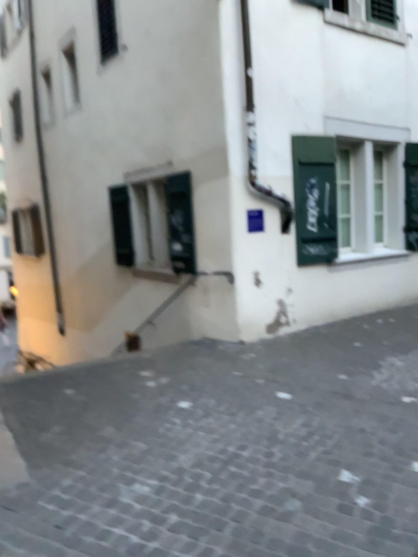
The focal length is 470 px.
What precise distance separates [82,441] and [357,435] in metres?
1.85

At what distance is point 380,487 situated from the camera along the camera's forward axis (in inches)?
98.9

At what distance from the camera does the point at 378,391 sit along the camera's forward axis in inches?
154

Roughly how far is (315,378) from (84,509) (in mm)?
2473

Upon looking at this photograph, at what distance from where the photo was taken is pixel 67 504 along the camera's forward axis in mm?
2422

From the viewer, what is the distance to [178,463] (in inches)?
110

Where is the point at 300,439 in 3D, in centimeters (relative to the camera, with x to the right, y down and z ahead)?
(61, 110, 306)

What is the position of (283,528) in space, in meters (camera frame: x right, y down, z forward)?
(0.35, 1.19, 2.17)

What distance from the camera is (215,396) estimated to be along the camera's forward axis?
3.90 metres

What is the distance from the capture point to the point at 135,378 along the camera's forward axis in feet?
14.9

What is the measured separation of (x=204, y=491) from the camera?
249 cm

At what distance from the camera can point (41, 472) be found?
2.79m

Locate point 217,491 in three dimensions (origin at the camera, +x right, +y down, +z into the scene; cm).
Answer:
(5, 116, 248)

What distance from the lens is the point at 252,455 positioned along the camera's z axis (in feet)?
9.43
